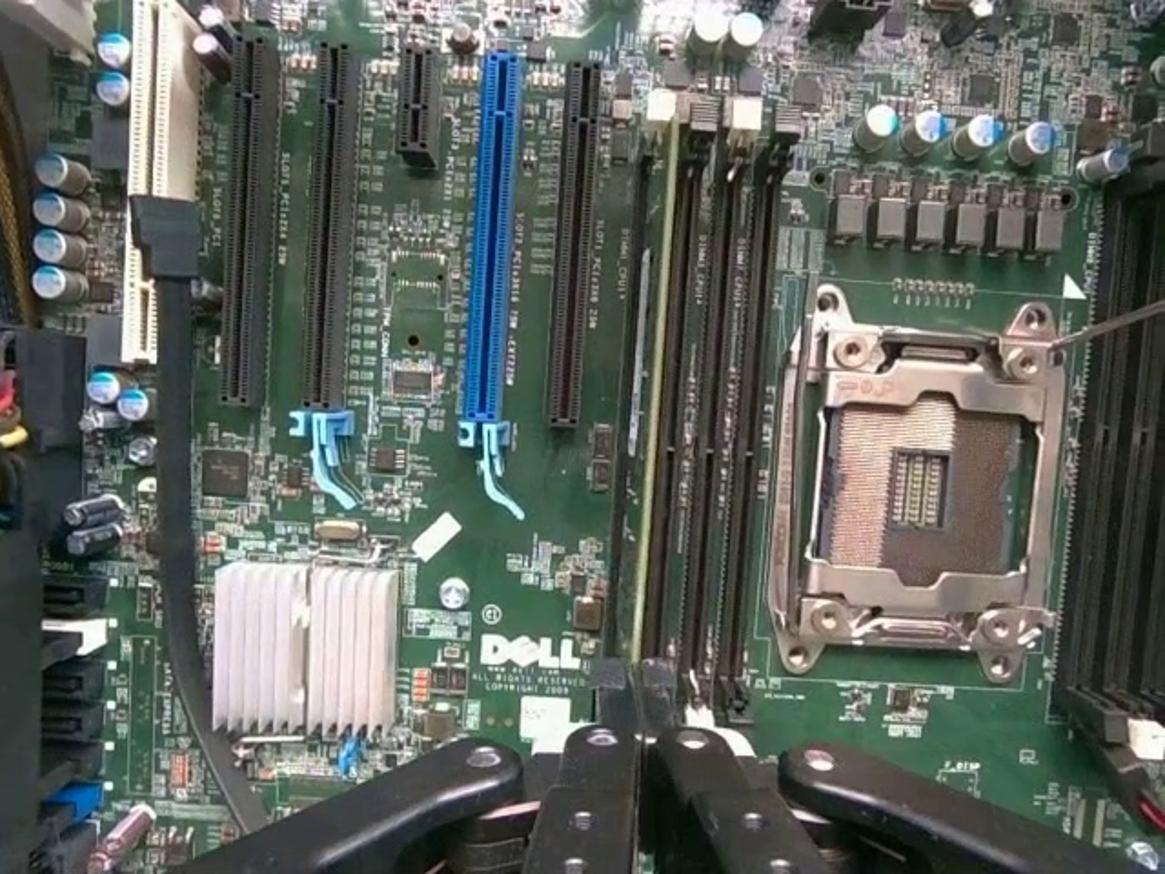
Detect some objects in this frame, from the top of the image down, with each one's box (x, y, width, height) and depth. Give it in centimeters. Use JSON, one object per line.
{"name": "white expansion slot", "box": [122, 0, 80, 364], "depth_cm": 16.7}
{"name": "silver cylindrical capacitor", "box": [686, 7, 44, 49], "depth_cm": 17.7}
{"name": "silver cylindrical capacitor", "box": [723, 11, 42, 51], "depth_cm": 17.7}
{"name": "silver cylindrical capacitor", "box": [95, 33, 38, 38], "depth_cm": 17.3}
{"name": "black expansion slot", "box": [220, 35, 62, 373], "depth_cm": 17.6}
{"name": "black expansion slot", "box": [302, 44, 58, 366], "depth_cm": 17.8}
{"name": "blue expansion slot", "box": [457, 51, 67, 468], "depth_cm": 17.5}
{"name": "black expansion slot", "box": [546, 62, 57, 366], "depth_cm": 18.3}
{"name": "silver cylindrical capacitor", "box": [95, 71, 36, 42], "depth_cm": 17.3}
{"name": "silver cylindrical capacitor", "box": [852, 104, 47, 49], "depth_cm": 18.0}
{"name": "silver cylindrical capacitor", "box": [899, 109, 48, 48], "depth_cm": 18.0}
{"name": "silver cylindrical capacitor", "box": [950, 115, 51, 45], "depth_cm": 18.0}
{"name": "silver cylindrical capacitor", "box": [1007, 120, 47, 46], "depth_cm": 18.1}
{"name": "silver cylindrical capacitor", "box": [1076, 147, 53, 37], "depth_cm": 18.4}
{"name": "silver cylindrical capacitor", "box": [35, 153, 56, 44], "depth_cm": 17.4}
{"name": "silver cylindrical capacitor", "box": [33, 193, 58, 40], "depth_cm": 17.5}
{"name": "silver cylindrical capacitor", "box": [33, 229, 56, 40], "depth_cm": 17.6}
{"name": "silver cylindrical capacitor", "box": [31, 266, 58, 38], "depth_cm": 17.6}
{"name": "silver cylindrical capacitor", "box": [116, 388, 41, 34], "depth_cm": 17.8}
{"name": "silver cylindrical capacitor", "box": [62, 493, 64, 35], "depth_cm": 18.2}

